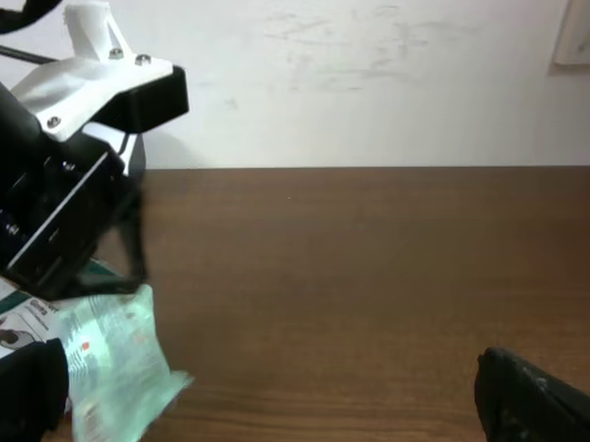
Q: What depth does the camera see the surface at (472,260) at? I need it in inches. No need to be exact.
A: 17 in
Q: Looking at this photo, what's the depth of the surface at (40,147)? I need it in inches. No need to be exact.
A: 6 in
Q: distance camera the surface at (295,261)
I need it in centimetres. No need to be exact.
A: 42 cm
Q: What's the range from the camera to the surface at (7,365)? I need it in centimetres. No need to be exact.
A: 7 cm
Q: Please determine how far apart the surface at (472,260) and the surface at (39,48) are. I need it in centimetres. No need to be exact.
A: 60 cm
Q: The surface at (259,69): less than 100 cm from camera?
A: yes
